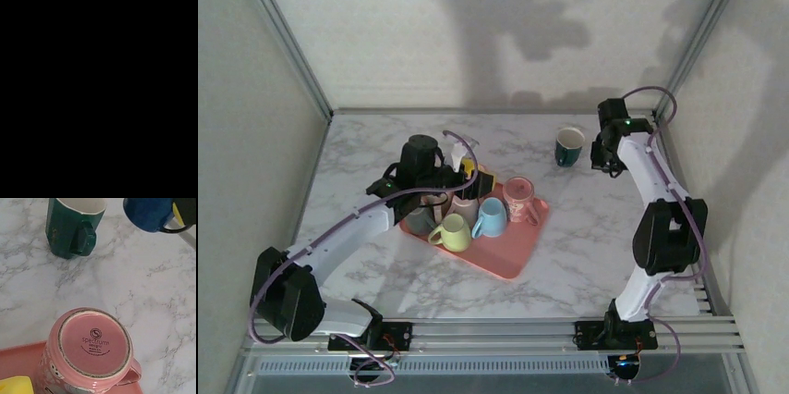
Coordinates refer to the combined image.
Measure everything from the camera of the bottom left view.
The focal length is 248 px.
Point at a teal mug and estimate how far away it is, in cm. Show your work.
Position in the image: (68, 220)
Edges: (46, 215), (99, 222)
Span in pixels = sqrt((99 - 46)^2 + (222 - 215)^2) = 53 px
Physical span ≈ 8.3 cm
Distance from the camera = focal length * physical span / span in pixels = 248 * 8.3 / 53 = 38.8 cm
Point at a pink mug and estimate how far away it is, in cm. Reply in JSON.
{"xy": [90, 356], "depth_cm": 23.3}
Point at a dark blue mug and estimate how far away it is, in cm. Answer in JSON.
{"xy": [149, 198], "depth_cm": 35.8}
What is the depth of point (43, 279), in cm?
40.2
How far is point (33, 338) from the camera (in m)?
0.344
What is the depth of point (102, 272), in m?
0.462
